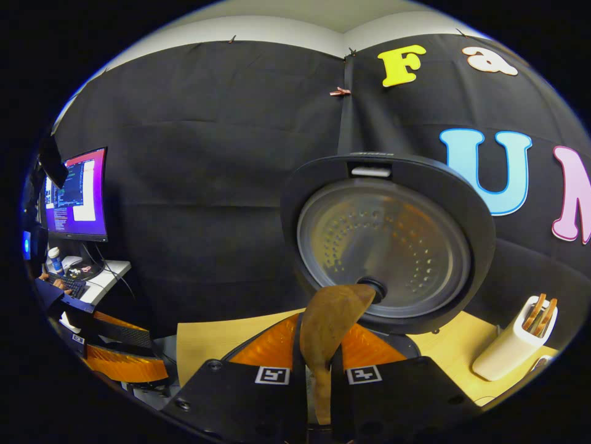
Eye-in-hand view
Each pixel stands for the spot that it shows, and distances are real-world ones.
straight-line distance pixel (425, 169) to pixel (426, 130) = 0.64 meters
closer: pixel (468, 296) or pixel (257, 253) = pixel (468, 296)
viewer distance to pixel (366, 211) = 0.17 meters
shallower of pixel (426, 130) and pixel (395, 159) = pixel (395, 159)
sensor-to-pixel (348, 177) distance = 0.15 meters
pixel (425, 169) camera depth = 0.11 meters
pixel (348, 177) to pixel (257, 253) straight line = 0.96 meters
